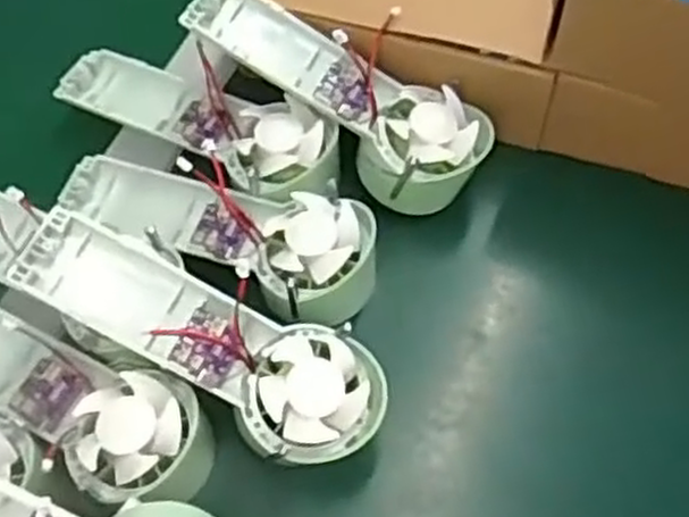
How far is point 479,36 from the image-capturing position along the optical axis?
455 mm

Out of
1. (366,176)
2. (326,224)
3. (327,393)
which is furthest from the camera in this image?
(366,176)

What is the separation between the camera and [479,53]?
18.05 inches

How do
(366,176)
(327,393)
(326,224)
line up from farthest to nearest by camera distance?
(366,176)
(326,224)
(327,393)

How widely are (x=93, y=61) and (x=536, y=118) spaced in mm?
267

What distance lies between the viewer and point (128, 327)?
1.320 feet

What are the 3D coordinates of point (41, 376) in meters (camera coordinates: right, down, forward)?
(-0.144, 0.056, 0.415)

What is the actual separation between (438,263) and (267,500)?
170 mm

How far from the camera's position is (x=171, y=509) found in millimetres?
368

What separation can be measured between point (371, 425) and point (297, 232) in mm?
103

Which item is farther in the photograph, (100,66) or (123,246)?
(100,66)

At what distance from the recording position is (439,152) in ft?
1.481

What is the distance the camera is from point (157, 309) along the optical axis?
0.407 m

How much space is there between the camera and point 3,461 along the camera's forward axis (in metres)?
0.382

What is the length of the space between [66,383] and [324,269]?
134 millimetres

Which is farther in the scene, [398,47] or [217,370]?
[398,47]

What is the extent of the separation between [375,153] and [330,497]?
179 millimetres

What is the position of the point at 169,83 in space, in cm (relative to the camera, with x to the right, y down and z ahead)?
(-10.7, -10.8, 53.1)

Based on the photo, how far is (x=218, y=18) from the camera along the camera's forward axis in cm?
47.1

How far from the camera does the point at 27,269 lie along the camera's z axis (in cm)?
38.8

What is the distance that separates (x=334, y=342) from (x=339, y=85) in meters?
0.149

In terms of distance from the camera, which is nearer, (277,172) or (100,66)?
(277,172)

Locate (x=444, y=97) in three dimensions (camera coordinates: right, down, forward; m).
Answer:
(0.055, -0.089, 0.469)
